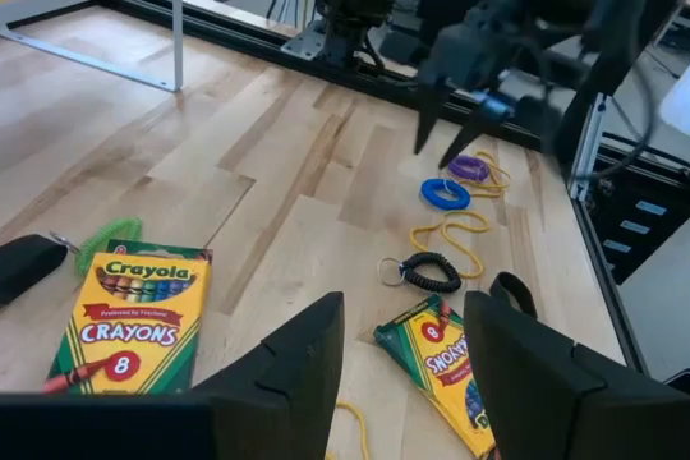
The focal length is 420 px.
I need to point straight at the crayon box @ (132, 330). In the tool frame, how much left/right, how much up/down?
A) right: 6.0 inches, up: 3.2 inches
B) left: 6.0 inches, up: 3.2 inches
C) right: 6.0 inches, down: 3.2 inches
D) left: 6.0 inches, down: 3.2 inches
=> D)
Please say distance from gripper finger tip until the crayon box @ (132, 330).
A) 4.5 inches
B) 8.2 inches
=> B)
